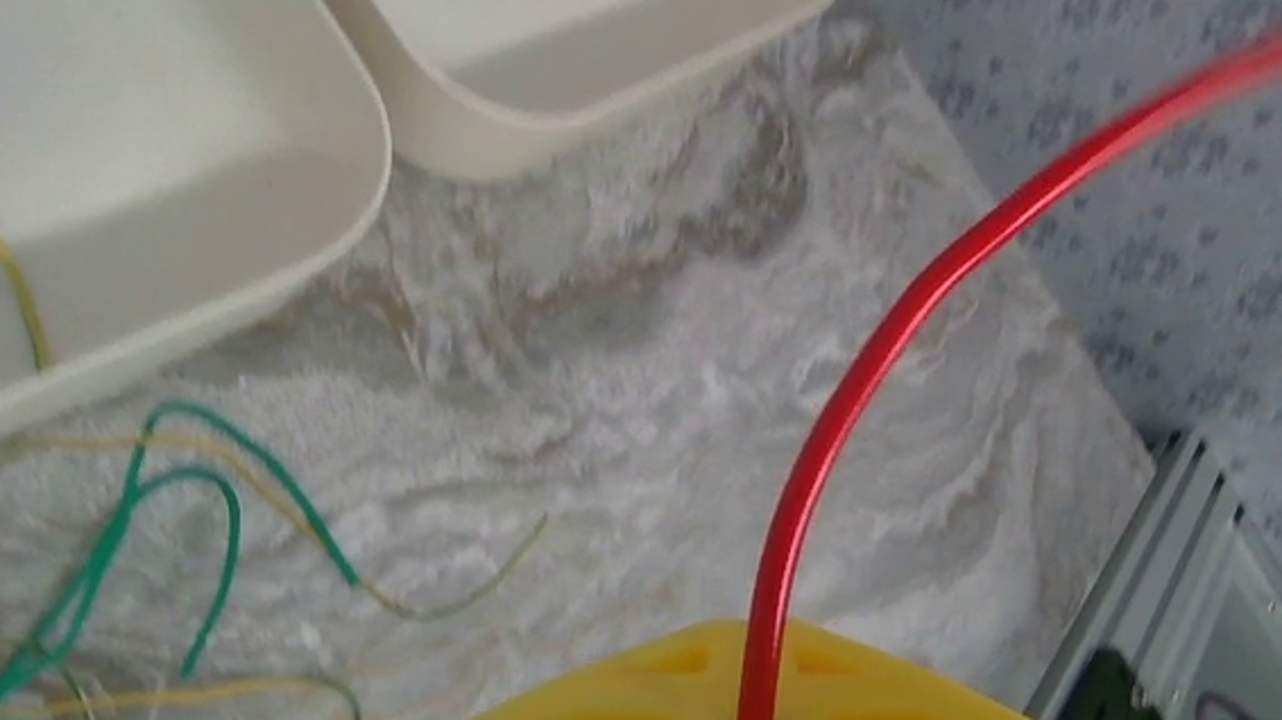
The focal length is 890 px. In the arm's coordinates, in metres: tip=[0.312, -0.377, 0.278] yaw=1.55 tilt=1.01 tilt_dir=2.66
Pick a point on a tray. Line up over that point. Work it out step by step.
Tray: pixel (193, 125)
Spot straight below the gripper: (301, 704)
Offset right in the image: about -0.073 m
Offset up in the image: about 0.192 m
Image right, in the arm's axes = (cos(yaw), sin(yaw)) = (cos(1.55), sin(1.55)) = (0.021, 1.000)
Image up, in the arm's axes = (-sin(yaw), cos(yaw)) = (-1.000, 0.021)
Move = offset right * image right + offset up * image up = -0.073 * (0.021, 1.000) + 0.192 * (-1.000, 0.021) = (-0.194, -0.069) m
New position = tip + move = (0.312, -0.377) + (-0.194, -0.069) = (0.118, -0.446) m
Distance to move = sqrt((-0.194)^2 + (-0.069)^2) = 0.206 m
Lined up before the move (within 0.02 m)? 0.206 >= 0.02, so no
